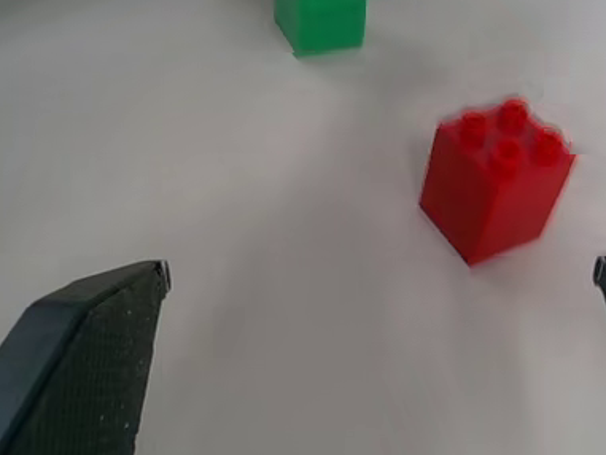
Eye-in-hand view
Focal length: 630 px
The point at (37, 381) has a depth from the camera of 6.5 cm.
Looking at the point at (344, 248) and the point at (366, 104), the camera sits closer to the point at (344, 248).
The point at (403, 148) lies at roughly 23.4 cm from the camera.
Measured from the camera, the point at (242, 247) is 20.0 cm away.
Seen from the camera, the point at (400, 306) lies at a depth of 18.6 cm.
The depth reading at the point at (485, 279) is 19.3 cm.
